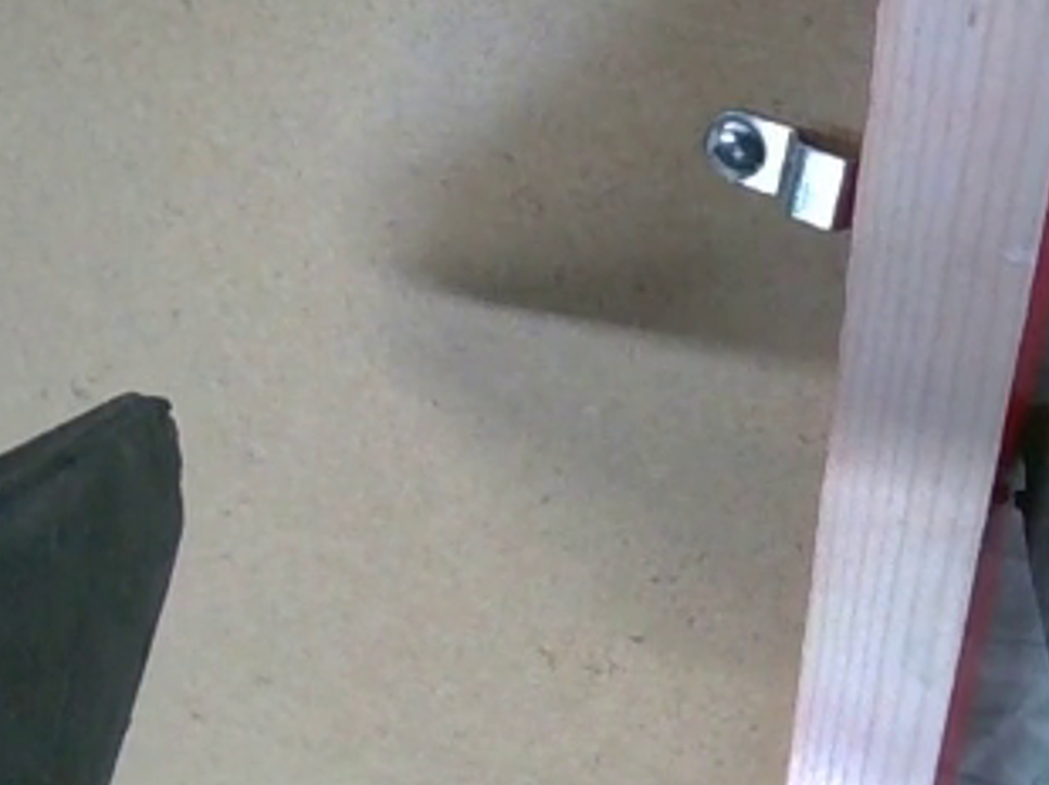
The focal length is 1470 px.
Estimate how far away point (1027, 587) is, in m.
0.16
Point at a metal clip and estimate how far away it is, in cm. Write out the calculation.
Position in the image: (790, 164)
Opposite edges: (705, 150), (853, 187)
Apparent size = √((853 − 705)² + (187 − 150)²) = 153 px
Real size ≈ 1.5 cm
Distance from the camera = focal length × real size / apparent size = 1470 × 1.5 / 153 = 14.4 cm
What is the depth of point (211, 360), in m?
0.19
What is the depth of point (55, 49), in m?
0.18
